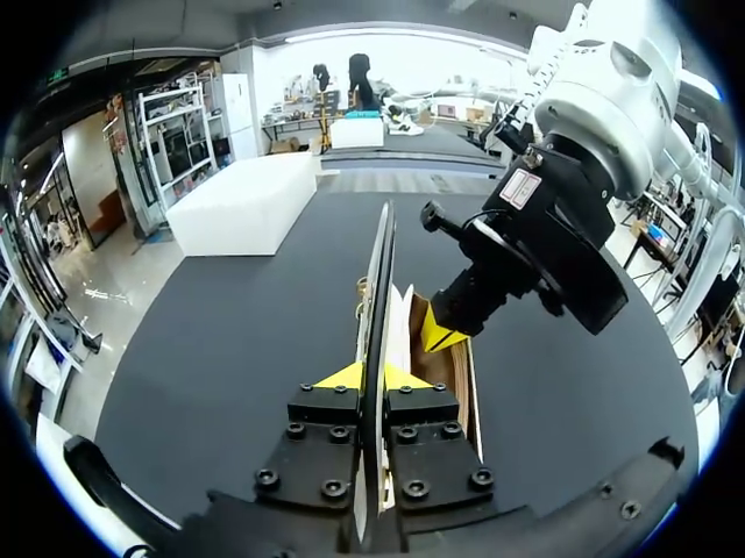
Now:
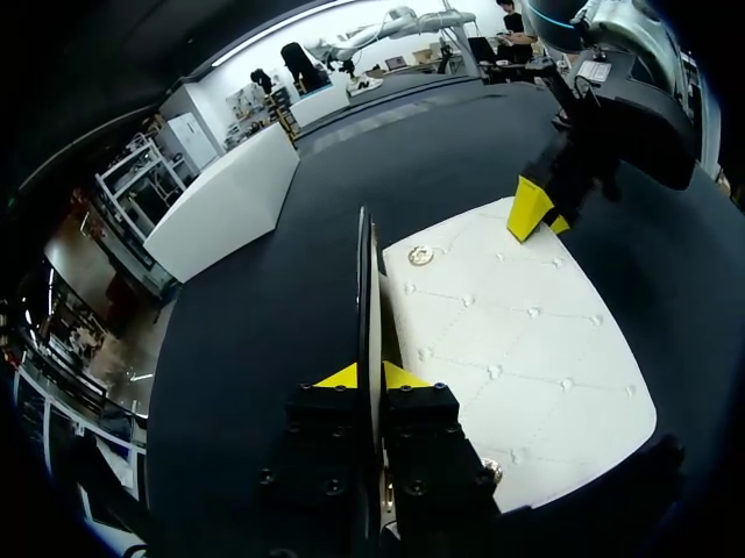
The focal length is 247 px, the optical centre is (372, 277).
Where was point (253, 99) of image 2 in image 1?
[306, 88]
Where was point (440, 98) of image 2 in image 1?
[455, 180]
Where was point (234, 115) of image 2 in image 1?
[283, 95]
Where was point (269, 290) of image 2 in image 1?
[256, 305]
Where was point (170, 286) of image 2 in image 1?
[160, 228]
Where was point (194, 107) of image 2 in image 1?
[252, 72]
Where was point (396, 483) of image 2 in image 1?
on the gripper
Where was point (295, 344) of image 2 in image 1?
[262, 352]
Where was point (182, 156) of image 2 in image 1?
[220, 112]
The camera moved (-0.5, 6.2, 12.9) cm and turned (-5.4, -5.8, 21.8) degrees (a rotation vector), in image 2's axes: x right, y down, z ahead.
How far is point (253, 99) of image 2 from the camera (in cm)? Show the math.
In image 1: (306, 88)
Lens distortion: too large to triangulate
Estimated depth ~ 358.8 cm
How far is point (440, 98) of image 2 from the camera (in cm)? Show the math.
In image 1: (455, 180)
Lens distortion: too large to triangulate
Estimated depth ~ 69.0 cm
